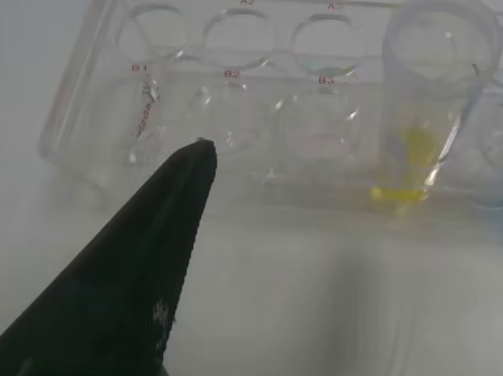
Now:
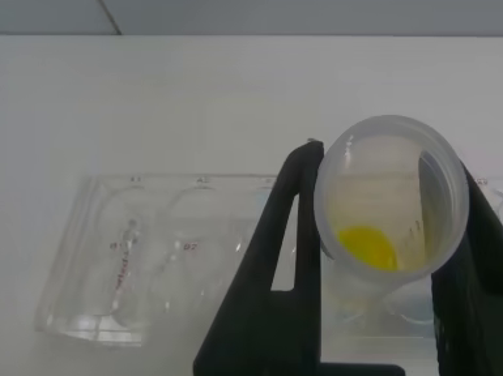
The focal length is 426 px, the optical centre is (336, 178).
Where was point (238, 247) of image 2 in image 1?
[277, 99]
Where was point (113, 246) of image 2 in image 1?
[129, 91]
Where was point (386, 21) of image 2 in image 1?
out of view
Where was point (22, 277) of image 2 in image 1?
[25, 120]
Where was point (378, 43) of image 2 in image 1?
out of view
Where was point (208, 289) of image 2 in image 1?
[241, 143]
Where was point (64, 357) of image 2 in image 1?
[74, 207]
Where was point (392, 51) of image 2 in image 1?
out of view
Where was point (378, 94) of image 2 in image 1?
out of view
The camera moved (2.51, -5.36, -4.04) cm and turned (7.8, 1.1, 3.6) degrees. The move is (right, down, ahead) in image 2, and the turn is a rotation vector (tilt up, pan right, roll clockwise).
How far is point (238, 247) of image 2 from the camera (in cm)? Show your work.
Same point in image 1: (277, 99)
Lens distortion: small
With the camera's turn undone = (277, 99) rotated by (-7.8, -1.1, -3.6) degrees = (267, 162)
Shift in y = 162 - 247 = -85 px
Pixels from centre = 162 - 178 = -16 px
Depth = (focal length · move down - pixels from centre · move ahead) / shift = (426 · (-5.36) - (-16) · (-4.04)) / (-85) = (-2283.36 - 64.64) / (-85) = -2348 / (-85) = 27.6 cm
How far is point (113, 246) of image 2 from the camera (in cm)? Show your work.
Same point in image 1: (129, 91)
Lens distortion: small
With the camera's turn undone = (129, 91) rotated by (-7.8, -1.1, -3.6) degrees = (119, 163)
Shift in y = 163 - 246 = -83 px
Pixels from centre = 163 - 178 = -15 px
Depth = (focal length · move down - pixels from centre · move ahead) / shift = (426 · (-5.36) - (-15) · (-4.04)) / (-83) = (-2283.36 - 60.6) / (-83) = -2343.96 / (-83) = 28.2 cm
